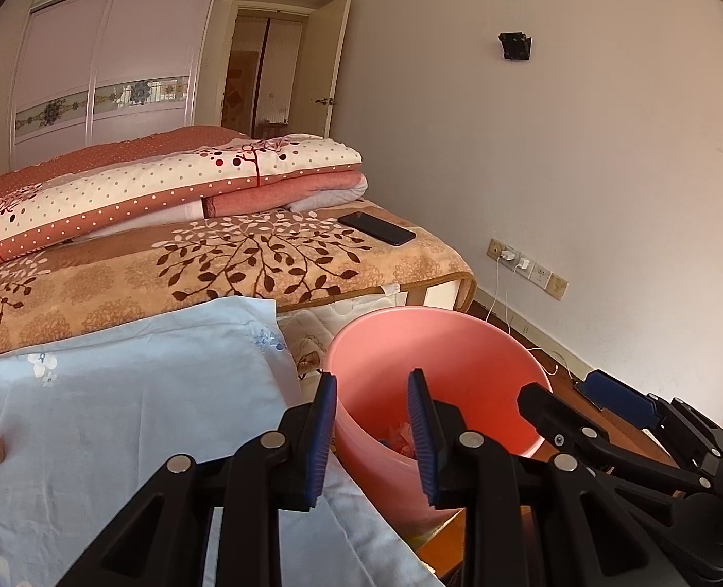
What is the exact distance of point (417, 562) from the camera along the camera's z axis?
0.15 meters

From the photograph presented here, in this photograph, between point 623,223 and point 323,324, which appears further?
point 623,223

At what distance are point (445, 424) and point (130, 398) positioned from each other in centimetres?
28.8

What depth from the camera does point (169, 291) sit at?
0.38 m

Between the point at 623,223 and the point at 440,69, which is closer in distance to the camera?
the point at 623,223

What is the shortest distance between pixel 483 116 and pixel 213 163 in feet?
4.16

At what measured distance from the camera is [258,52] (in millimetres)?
2536

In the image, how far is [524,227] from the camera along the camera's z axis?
3.967 ft

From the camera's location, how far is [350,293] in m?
0.49

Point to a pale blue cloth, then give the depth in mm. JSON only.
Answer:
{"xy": [127, 403], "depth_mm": 225}

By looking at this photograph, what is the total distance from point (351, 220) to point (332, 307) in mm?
212

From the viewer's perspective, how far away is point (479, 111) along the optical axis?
125.9 centimetres

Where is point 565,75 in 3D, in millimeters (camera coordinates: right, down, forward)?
(813, -892, 850)

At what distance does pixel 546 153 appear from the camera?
1048mm

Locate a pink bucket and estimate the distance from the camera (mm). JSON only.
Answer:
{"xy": [474, 340], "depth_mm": 358}

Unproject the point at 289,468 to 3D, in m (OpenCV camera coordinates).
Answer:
(-0.019, 0.046, 0.073)

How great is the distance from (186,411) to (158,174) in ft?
1.48

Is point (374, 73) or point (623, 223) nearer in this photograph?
point (623, 223)

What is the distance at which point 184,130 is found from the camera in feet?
3.99
